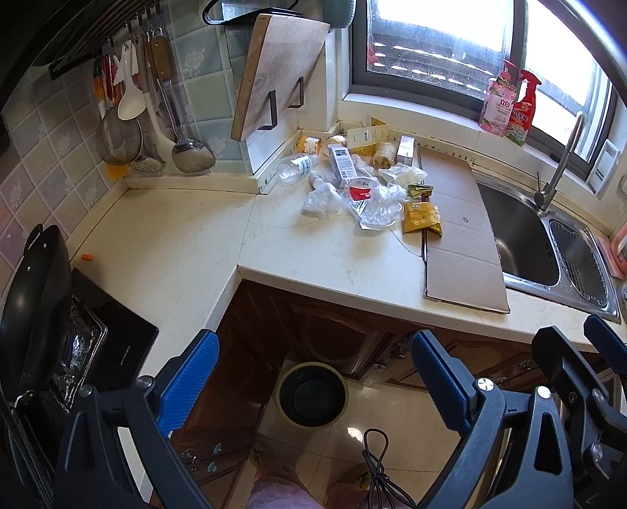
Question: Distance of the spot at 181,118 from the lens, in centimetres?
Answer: Approx. 37.2 centimetres

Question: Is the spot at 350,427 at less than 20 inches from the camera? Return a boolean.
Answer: False

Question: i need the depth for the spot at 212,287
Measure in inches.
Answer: Approx. 14.3 inches

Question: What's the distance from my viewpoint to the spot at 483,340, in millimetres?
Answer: Approx. 359 millimetres

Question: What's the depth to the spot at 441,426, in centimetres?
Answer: Approx. 76.2 centimetres

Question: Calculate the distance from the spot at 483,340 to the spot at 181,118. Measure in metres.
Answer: Approx. 0.742 metres

